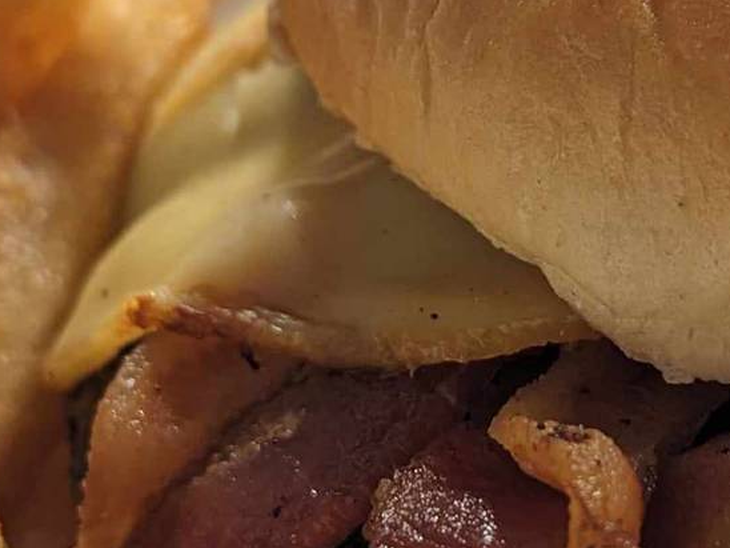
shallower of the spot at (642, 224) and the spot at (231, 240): spot at (642, 224)
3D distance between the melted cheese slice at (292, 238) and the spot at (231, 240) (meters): 0.005
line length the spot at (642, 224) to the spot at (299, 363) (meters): 0.038
